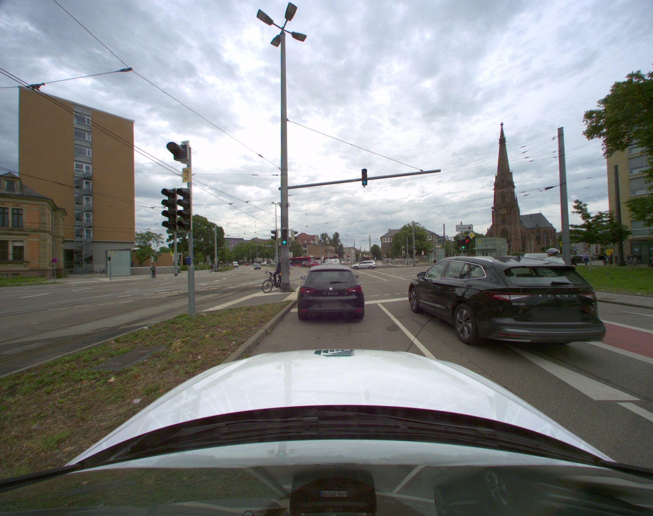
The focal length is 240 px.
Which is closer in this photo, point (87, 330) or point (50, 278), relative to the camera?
point (87, 330)

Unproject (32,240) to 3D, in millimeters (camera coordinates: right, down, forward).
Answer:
(-39238, -2025, 32100)

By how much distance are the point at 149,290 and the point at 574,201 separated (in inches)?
1319

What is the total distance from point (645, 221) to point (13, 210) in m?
74.4

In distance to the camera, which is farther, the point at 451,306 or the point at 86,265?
the point at 86,265

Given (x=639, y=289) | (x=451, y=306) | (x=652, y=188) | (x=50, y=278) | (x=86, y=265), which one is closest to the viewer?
(x=451, y=306)

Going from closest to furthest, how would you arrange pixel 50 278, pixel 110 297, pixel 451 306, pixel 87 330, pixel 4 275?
1. pixel 451 306
2. pixel 87 330
3. pixel 110 297
4. pixel 4 275
5. pixel 50 278

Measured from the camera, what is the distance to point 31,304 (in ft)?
37.0

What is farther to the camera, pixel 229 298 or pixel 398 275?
pixel 398 275

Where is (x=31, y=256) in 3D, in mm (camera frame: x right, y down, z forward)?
(-39238, -13, 32014)

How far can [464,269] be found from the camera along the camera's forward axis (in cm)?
477

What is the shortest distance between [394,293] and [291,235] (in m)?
5.80

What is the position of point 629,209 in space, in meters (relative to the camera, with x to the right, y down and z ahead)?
(32.78, -5.12, 26.79)

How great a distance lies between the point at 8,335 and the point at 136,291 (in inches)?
433

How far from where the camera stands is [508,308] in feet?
11.8

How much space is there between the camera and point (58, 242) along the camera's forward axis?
126 ft

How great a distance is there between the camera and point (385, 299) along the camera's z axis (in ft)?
31.5

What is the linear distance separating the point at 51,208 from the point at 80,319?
45.6 m

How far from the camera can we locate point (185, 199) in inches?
246

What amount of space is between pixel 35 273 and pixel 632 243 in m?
78.7

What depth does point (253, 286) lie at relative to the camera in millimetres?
16862

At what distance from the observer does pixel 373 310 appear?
7.39 m

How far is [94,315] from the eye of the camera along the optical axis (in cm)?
790
